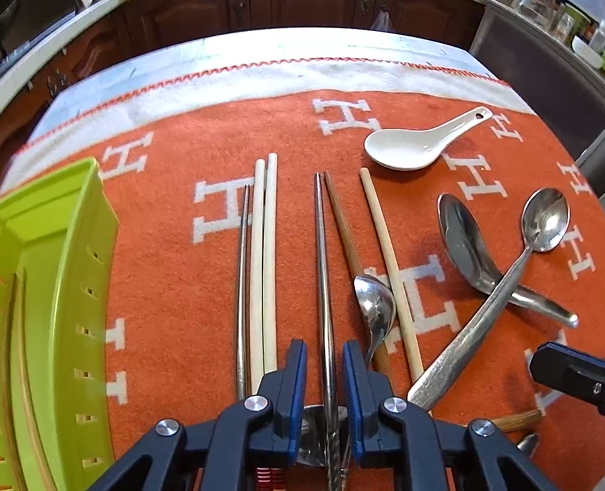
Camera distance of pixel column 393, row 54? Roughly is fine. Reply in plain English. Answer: Close to 29 centimetres.
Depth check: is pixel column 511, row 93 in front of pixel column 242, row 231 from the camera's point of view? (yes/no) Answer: No
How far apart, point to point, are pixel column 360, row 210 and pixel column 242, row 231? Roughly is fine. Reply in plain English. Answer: Somewhere around 7 centimetres.
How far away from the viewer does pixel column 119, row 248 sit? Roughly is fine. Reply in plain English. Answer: Estimated at 15 centimetres.
